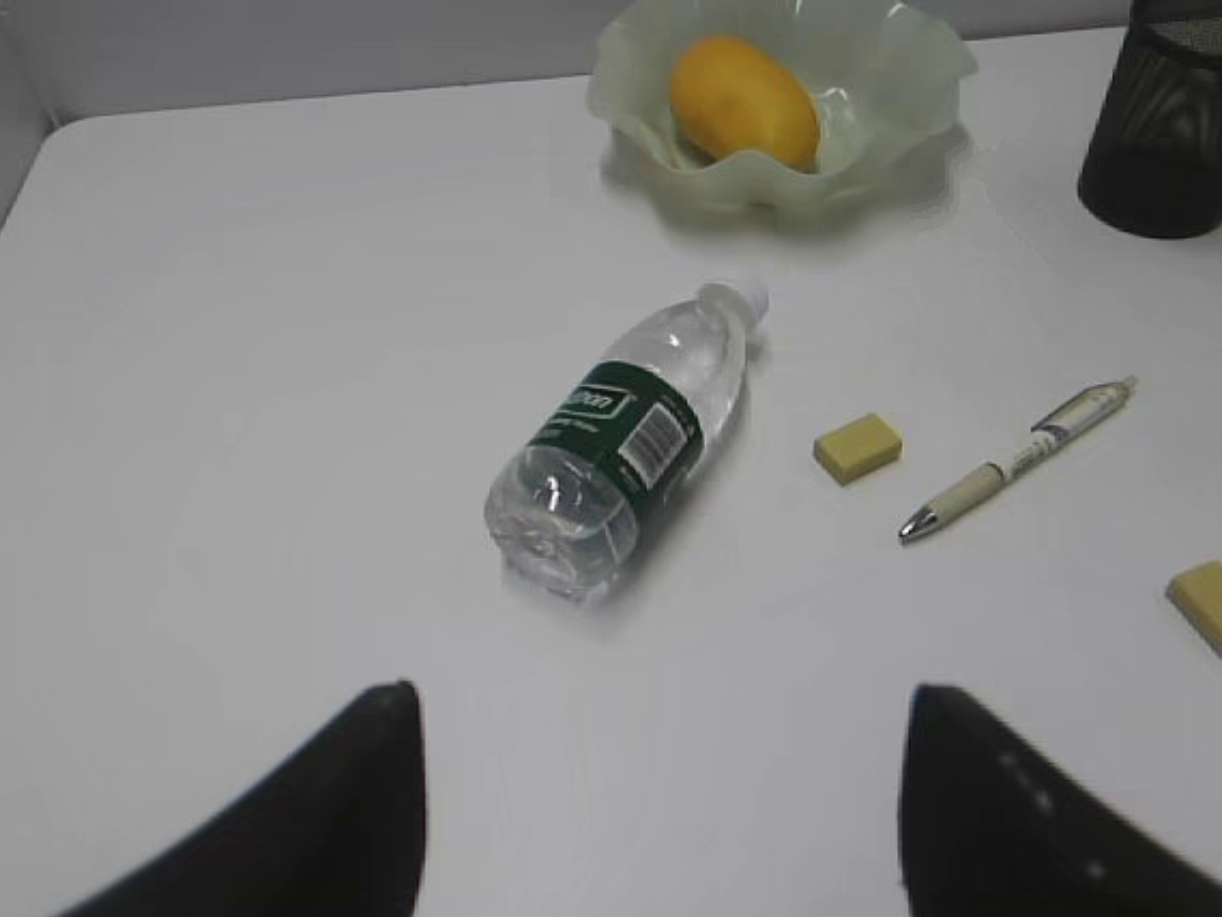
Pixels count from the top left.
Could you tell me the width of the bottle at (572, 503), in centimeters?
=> 5.6 centimeters
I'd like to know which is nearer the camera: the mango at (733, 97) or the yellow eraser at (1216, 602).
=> the yellow eraser
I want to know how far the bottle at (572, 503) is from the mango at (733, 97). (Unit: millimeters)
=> 297 millimeters
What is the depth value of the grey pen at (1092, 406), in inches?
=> 18.6 inches
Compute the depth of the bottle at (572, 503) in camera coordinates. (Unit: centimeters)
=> 38.9 centimeters
